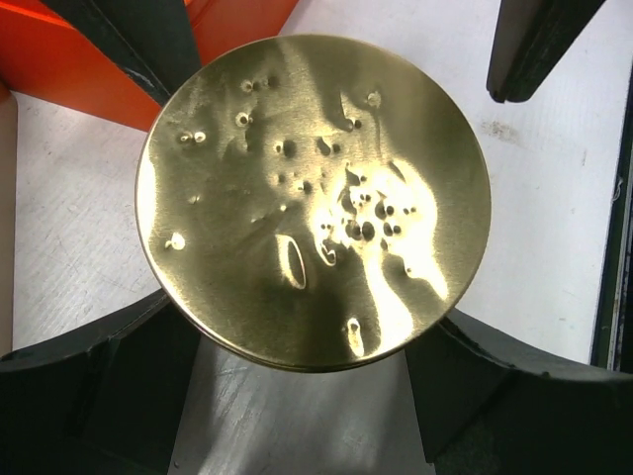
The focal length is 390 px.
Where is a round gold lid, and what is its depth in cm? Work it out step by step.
Position in the image: (313, 187)
Endpoints: (201, 69), (423, 331)
Apparent size = sqrt((423 - 201)**2 + (331 - 69)**2) = 343 px
Real size ~ 7.9 cm
Depth = focal length * real size / apparent size = 390 * 7.9 / 343 = 9.0 cm
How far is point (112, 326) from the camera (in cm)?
9.3
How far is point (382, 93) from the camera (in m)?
0.093
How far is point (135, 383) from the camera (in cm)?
9.2
